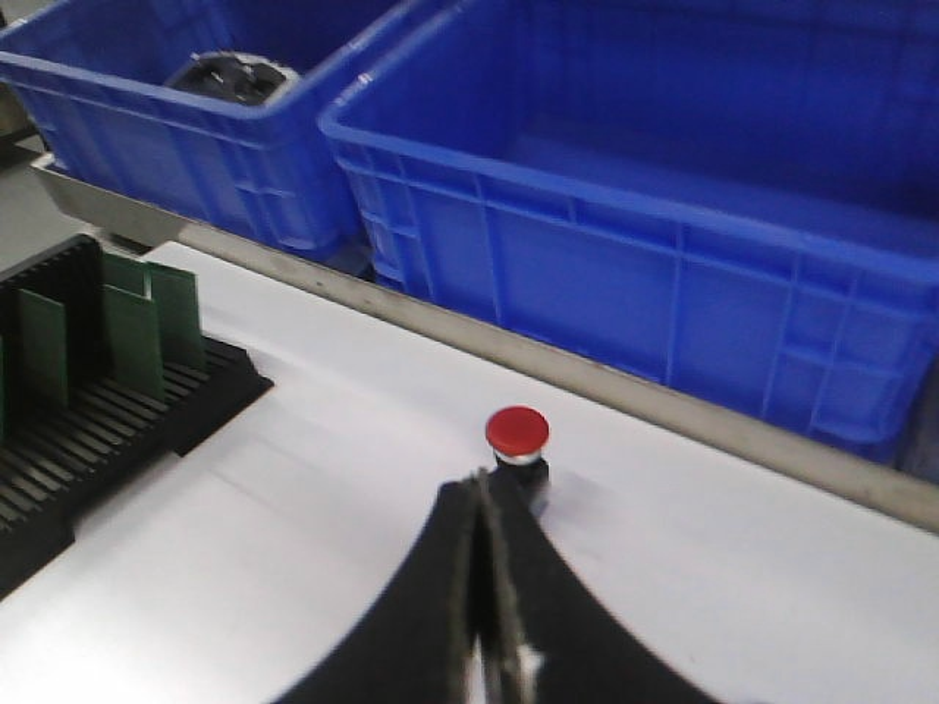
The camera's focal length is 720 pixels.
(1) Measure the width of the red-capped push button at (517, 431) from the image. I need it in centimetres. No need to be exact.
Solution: 4 cm.
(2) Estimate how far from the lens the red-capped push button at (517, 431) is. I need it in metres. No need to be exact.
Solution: 0.42 m.
